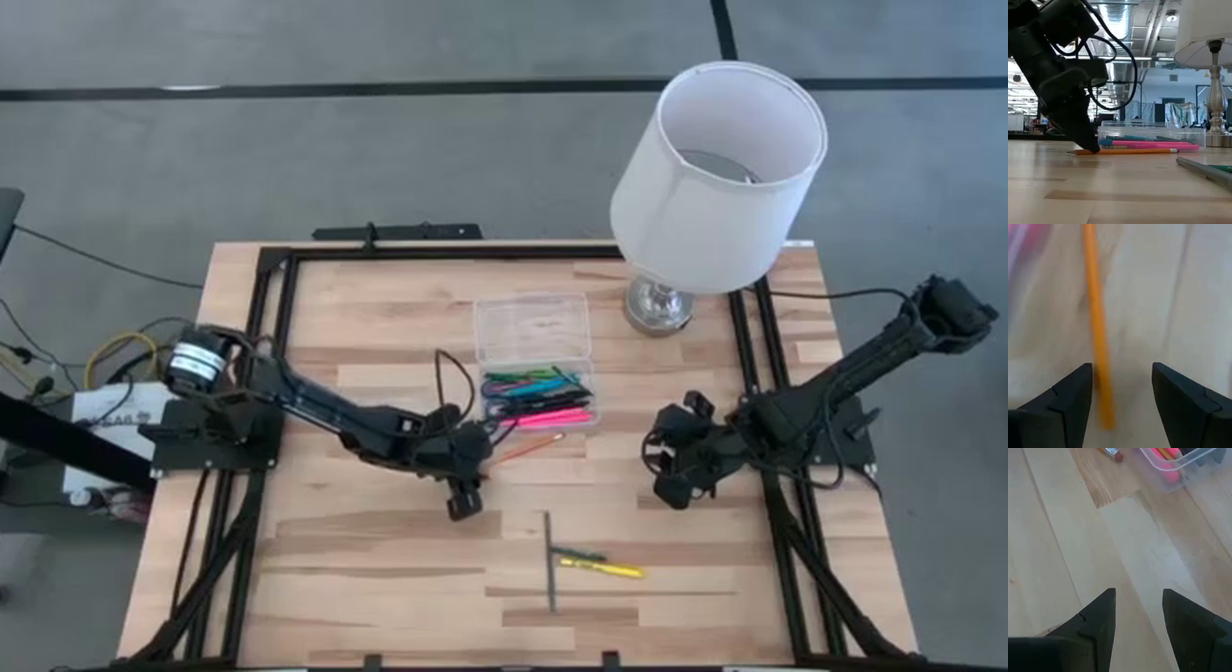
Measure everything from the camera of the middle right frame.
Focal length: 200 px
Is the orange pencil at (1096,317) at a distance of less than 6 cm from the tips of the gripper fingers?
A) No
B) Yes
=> B) Yes
